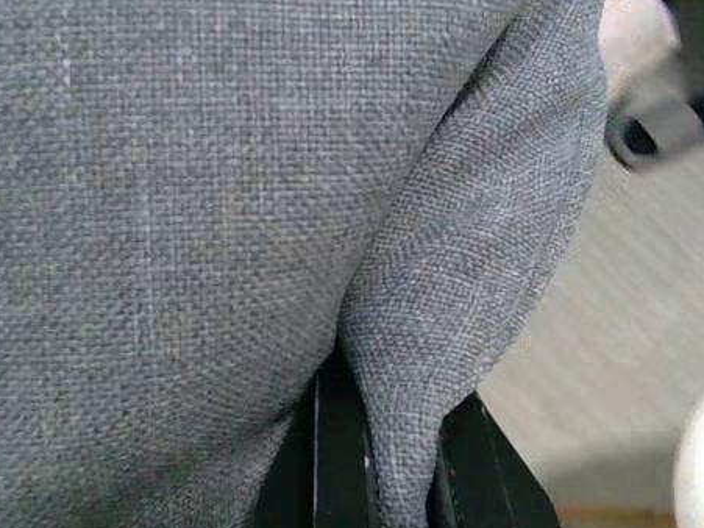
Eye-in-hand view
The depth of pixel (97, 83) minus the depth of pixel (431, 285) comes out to -1.0 inches.
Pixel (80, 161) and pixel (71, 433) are 1.1 inches apart.
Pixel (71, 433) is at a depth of 2.5 inches.
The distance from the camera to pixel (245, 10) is 2.5 inches.
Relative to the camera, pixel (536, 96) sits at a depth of 3.7 inches.
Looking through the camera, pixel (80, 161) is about 2.4 inches away.
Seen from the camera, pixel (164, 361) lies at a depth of 2.5 inches.
